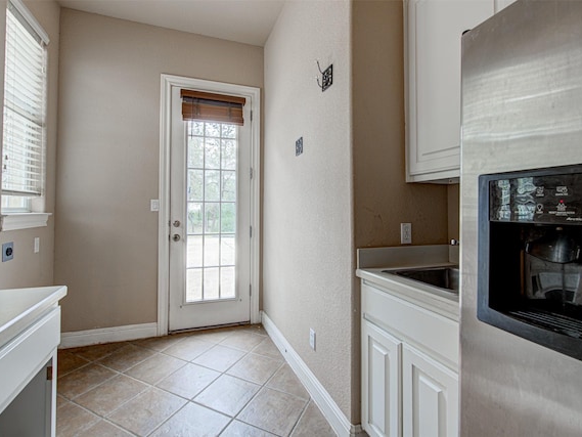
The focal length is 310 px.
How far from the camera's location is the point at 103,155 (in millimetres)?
2896

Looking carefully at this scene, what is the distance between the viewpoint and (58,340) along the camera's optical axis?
1.21 m

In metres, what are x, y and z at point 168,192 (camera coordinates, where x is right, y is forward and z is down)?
(-1.18, 3.05, -0.25)

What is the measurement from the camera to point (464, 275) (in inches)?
32.0

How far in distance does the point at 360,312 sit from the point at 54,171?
2800 mm

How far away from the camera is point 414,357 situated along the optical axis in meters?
1.20

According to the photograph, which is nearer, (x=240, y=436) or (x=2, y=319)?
(x=2, y=319)

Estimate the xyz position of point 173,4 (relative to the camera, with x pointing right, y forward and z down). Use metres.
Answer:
(-1.01, 2.72, -1.84)

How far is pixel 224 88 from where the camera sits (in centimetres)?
322

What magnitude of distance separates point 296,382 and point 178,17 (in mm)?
3268

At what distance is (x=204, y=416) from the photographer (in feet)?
6.10

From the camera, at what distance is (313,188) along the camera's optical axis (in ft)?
6.73

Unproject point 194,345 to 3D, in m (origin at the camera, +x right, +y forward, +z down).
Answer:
(-0.86, 2.83, 1.14)

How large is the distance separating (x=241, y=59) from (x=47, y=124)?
6.08 feet

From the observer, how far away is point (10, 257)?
83.7 inches

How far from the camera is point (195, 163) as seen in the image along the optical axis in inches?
124

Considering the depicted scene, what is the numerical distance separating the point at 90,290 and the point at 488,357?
3.15 meters

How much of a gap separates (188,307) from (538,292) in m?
3.00

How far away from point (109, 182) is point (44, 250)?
0.75 m

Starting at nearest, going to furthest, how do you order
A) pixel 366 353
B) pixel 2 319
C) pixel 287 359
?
pixel 2 319
pixel 366 353
pixel 287 359

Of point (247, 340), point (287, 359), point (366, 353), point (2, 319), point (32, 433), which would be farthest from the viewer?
point (247, 340)

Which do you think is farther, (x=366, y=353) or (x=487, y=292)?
(x=366, y=353)
